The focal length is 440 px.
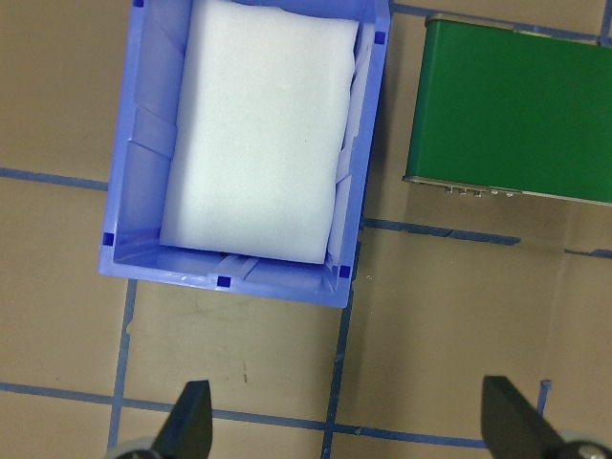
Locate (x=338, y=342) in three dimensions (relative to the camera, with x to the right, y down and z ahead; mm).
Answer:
(33, 127, 498)

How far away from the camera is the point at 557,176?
42.5cm

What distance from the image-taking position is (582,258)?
0.50 m

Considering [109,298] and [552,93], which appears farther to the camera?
[109,298]

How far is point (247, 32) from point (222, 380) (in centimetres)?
37.4

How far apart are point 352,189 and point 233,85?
18.7cm

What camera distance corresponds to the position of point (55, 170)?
48.5 centimetres

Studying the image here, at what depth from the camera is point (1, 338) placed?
492 millimetres

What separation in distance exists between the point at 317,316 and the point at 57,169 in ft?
1.08

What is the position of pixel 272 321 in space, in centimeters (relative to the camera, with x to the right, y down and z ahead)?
(-4.2, 10.3, 49.6)

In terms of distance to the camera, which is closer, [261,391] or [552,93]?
[552,93]

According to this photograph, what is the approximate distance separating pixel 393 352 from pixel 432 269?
10.4 cm

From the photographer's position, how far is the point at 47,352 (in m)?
0.49

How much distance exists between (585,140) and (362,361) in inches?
12.66

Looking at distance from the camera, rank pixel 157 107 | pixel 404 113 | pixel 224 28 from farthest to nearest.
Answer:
pixel 404 113, pixel 224 28, pixel 157 107

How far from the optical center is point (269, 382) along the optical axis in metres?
0.50

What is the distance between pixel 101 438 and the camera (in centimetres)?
49.9

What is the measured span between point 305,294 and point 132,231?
16.1cm

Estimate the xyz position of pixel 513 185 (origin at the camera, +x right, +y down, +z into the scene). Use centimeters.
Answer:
(19.5, -4.2, 42.4)

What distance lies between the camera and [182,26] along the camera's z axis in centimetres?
42.8

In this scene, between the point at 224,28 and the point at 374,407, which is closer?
the point at 224,28

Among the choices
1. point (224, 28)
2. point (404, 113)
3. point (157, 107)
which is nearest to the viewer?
point (157, 107)

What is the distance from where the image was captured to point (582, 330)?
1.651 feet
